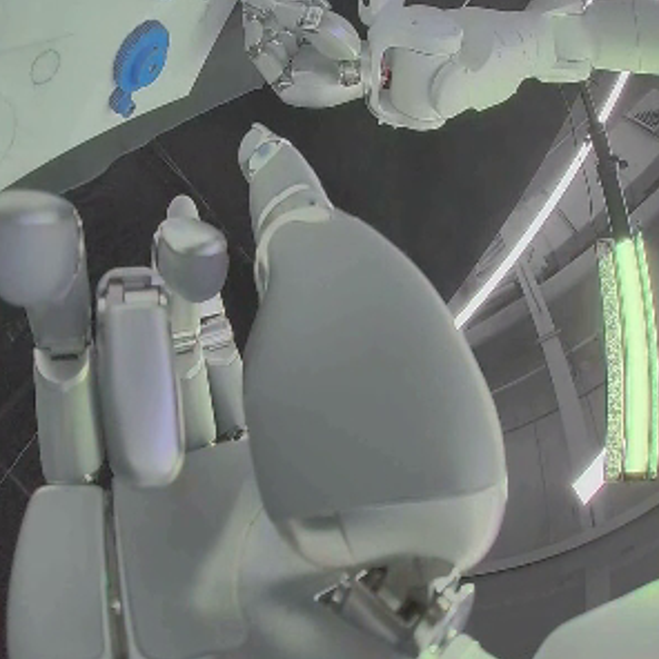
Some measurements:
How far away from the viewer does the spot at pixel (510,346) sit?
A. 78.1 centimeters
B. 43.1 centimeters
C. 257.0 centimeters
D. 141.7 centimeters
C
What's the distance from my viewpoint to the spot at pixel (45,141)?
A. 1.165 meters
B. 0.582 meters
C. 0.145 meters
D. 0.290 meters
C
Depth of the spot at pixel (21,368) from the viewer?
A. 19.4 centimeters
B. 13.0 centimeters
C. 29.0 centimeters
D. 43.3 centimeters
D
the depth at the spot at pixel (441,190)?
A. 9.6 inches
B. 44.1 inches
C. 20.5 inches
B
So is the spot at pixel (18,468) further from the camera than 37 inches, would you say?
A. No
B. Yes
A
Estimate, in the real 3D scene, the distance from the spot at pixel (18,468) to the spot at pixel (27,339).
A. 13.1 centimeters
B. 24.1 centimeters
B
